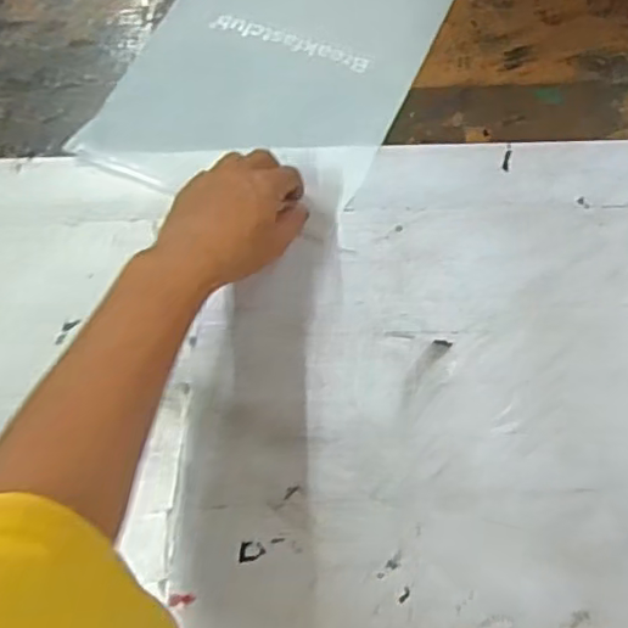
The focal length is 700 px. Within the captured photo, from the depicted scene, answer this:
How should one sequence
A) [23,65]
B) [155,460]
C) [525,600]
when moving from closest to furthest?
1. [525,600]
2. [155,460]
3. [23,65]

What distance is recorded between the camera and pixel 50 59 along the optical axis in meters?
0.710

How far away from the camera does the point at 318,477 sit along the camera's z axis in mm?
528

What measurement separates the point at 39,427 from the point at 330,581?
0.699 feet

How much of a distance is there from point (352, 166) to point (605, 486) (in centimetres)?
33.1

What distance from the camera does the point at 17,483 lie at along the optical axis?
41.2cm

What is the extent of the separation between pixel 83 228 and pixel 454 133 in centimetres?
31.5

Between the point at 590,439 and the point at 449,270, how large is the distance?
0.167 metres

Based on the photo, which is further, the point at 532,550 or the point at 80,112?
the point at 80,112

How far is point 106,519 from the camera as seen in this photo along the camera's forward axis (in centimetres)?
43.1

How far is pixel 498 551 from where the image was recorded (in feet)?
1.619

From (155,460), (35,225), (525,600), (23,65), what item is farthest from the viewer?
(23,65)

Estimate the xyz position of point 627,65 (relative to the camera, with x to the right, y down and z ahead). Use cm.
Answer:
(28.9, -23.0, 58.4)

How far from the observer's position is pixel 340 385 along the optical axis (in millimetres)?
544

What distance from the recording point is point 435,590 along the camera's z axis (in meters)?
0.497

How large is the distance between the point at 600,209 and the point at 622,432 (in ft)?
0.589

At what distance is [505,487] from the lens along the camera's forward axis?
502 mm

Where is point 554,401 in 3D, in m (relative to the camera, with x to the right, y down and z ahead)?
(0.179, 0.065, 0.512)

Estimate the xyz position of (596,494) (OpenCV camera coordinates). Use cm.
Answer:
(20.1, 12.8, 48.9)

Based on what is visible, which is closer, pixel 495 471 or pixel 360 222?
pixel 495 471

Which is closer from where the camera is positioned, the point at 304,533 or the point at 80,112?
the point at 304,533

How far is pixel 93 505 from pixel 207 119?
0.349 meters

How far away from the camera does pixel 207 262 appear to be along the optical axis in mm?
481
